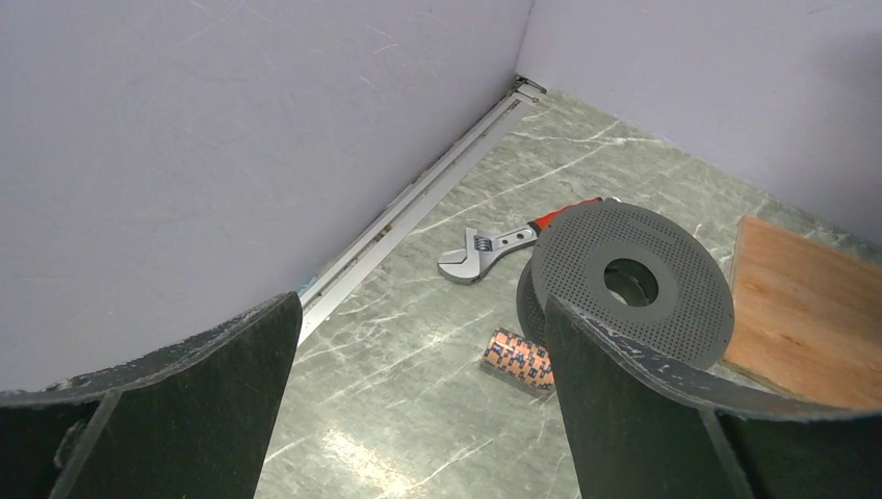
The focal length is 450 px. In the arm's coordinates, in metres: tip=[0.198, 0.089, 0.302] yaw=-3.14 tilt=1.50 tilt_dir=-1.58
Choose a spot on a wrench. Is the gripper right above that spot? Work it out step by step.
Wrench: at (464, 264)
Where the gripper would land: (394, 464)
Gap right in the picture ≈ 0.061 m
Gap up in the picture ≈ 0.201 m
Picture right, in the arm's axes = (cos(yaw), sin(yaw)) = (cos(-3.14), sin(-3.14)) = (-1.000, -0.002)
Picture up, in the arm's axes = (-sin(yaw), cos(yaw)) = (0.002, -1.000)
Move = gap right · picture right + gap up · picture up = 0.061 · (-1.000, -0.002) + 0.201 · (0.002, -1.000) = (-0.061, -0.201) m
Goal = tip + move = (0.198, 0.089) + (-0.061, -0.201) = (0.137, -0.112) m
Distance to move = √((-0.061)² + (-0.201)²) = 0.210 m
Lined up (within 0.02 m)? 0.210 ≥ 0.02, so no
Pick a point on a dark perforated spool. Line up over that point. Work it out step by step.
Dark perforated spool: at (607, 231)
Where the gripper would land: (394, 464)
Gap right in the picture ≈ 0.204 m
Gap up in the picture ≈ 0.218 m
Picture right, in the arm's axes = (cos(yaw), sin(yaw)) = (cos(-3.14), sin(-3.14)) = (-1.000, -0.002)
Picture up, in the arm's axes = (-sin(yaw), cos(yaw)) = (0.002, -1.000)
Move = gap right · picture right + gap up · picture up = 0.204 · (-1.000, -0.002) + 0.218 · (0.002, -1.000) = (-0.204, -0.218) m
Goal = tip + move = (0.198, 0.089) + (-0.204, -0.218) = (-0.006, -0.129) m
Distance to move = √((-0.204)² + (-0.218)²) = 0.299 m
Lined up before the move (within 0.02 m)? 0.299 ≥ 0.02, so no
